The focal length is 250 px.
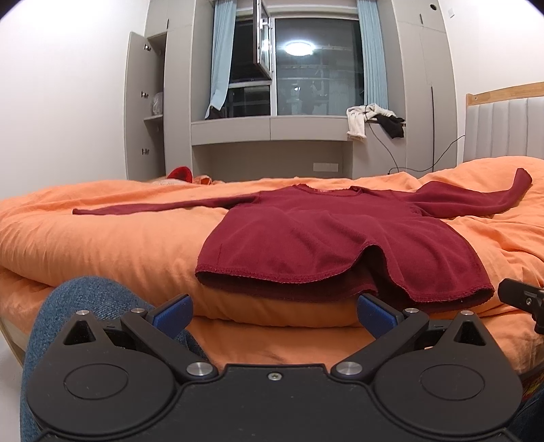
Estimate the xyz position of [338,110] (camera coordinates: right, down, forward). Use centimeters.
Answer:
(70.4, -137.7, 254.9)

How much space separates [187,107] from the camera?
191.9 centimetres

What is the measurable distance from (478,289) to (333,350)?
177 millimetres

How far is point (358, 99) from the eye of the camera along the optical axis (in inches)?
98.02

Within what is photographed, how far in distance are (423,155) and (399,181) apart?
1.396m

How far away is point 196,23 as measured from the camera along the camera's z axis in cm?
168.5

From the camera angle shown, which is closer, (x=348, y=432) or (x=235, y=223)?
(x=348, y=432)

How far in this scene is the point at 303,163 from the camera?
98.19 inches

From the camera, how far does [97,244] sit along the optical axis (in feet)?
0.924

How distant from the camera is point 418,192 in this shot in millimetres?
567

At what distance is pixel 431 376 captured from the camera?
49 mm

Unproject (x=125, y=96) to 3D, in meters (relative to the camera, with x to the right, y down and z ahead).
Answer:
(-1.319, -1.199, 1.703)

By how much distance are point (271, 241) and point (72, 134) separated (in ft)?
6.063

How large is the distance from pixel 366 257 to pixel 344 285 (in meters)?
0.040

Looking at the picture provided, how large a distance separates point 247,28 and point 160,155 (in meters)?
1.746

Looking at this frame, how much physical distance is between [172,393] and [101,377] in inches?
0.84

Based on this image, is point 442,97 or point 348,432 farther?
point 442,97

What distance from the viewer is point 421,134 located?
1.778 meters

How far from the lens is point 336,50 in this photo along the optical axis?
2.314m

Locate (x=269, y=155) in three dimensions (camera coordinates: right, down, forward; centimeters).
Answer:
(-6.3, -79.2, 249.8)

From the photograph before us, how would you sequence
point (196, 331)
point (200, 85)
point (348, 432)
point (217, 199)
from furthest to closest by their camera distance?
1. point (200, 85)
2. point (217, 199)
3. point (196, 331)
4. point (348, 432)

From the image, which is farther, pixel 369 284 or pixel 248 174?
pixel 248 174

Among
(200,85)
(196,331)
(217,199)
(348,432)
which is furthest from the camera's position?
(200,85)
